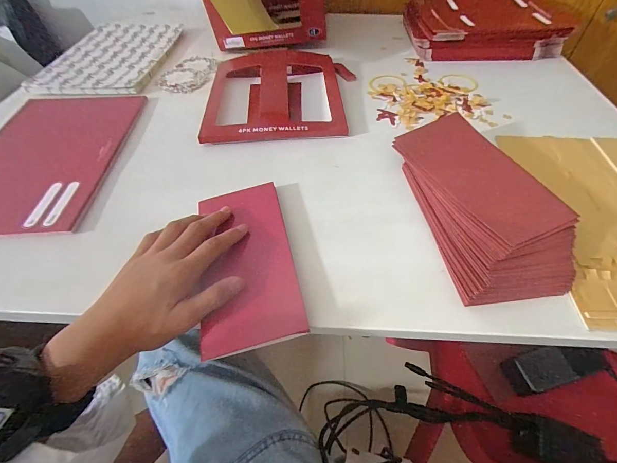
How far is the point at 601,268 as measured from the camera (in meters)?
0.260

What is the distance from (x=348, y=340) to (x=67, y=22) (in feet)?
3.565

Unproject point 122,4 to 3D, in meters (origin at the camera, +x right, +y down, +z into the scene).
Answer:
(-0.422, -0.519, 0.701)

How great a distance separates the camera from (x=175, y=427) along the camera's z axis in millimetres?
335

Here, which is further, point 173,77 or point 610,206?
point 173,77

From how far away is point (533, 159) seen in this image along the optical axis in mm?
357

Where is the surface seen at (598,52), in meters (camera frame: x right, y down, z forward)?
(0.751, -0.462, 0.735)

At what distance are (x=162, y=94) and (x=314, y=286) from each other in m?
0.408

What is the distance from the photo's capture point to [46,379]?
0.188m

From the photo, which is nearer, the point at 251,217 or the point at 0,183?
the point at 251,217

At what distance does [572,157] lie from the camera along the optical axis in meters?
0.351

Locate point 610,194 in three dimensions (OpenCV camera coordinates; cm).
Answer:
(33.2, -4.0, 31.2)

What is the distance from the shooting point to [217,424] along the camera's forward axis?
31.9 centimetres

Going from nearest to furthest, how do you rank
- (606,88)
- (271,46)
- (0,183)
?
(0,183)
(271,46)
(606,88)

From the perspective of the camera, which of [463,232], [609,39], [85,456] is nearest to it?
[85,456]

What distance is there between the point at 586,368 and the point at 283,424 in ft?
1.479

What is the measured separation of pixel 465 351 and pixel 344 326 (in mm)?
345

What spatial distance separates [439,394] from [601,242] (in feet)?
1.058

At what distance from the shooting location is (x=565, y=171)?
1.115ft

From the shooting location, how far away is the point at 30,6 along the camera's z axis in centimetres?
75.4

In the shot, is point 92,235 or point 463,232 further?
point 92,235

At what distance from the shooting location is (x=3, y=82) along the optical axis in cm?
62.9

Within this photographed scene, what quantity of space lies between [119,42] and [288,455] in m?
0.729
